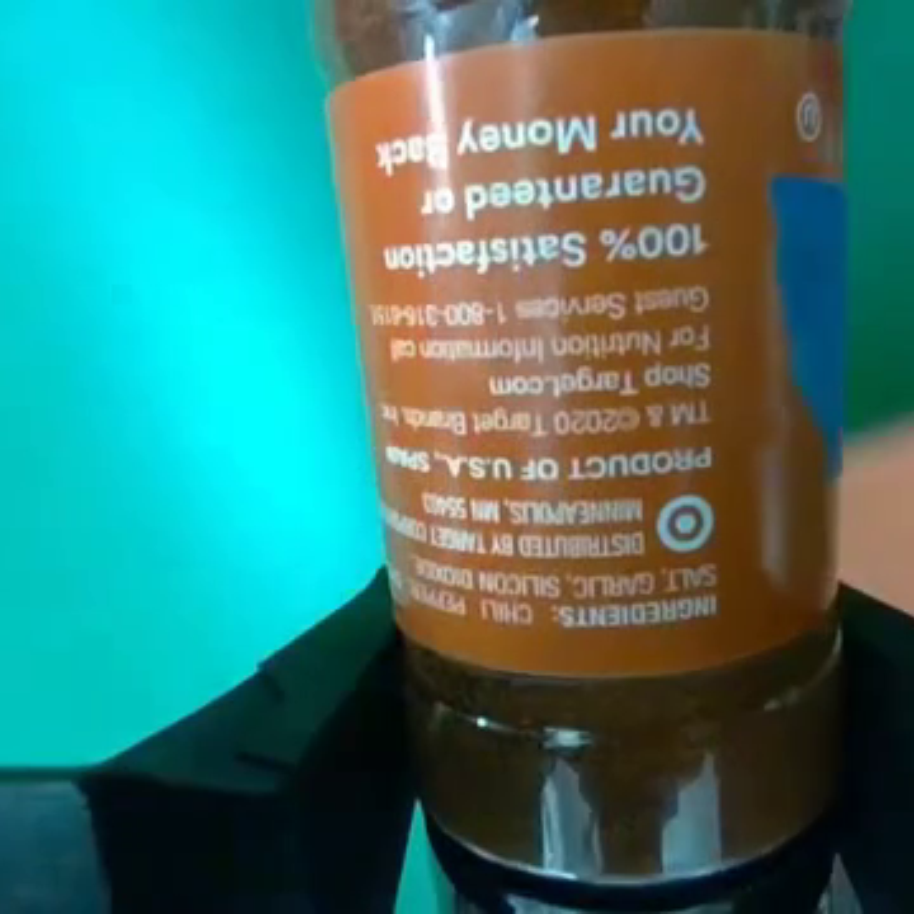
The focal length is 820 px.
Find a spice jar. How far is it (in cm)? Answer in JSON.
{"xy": [587, 151], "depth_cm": 5.9}
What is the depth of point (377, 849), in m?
0.08
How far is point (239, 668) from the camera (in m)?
0.28
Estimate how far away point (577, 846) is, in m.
0.07
